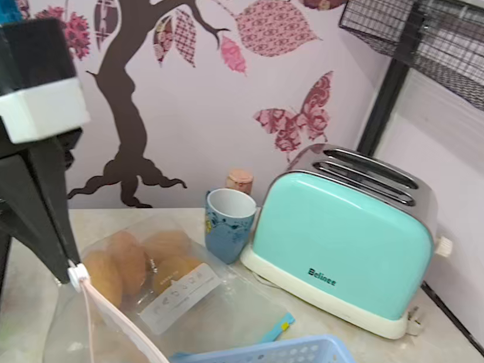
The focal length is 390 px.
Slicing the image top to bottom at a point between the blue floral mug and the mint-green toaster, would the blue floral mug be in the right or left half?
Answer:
left
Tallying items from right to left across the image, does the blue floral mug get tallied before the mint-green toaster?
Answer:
no
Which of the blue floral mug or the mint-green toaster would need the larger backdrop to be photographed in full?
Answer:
the mint-green toaster
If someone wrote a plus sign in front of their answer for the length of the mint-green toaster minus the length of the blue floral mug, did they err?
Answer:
no
